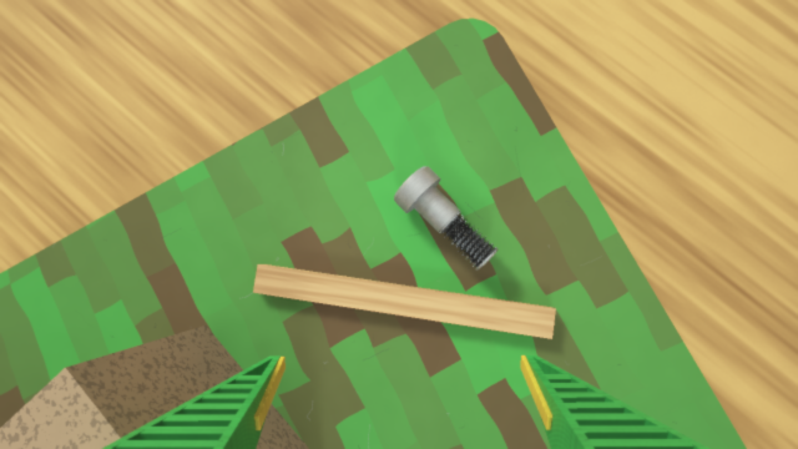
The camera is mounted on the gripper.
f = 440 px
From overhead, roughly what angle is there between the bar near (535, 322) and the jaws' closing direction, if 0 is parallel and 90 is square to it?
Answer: ~8 deg
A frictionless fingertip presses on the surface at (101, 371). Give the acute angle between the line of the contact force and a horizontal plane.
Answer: ~0 deg
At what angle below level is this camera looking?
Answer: ~84 deg
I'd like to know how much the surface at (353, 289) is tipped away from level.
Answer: ~0 deg
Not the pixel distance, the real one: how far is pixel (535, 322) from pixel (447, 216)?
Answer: ~2.1 in
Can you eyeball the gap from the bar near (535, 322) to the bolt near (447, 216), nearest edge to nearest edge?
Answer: ~0.4 in
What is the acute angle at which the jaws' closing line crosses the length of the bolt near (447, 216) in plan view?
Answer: ~46 deg
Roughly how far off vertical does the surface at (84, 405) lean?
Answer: ~89 deg
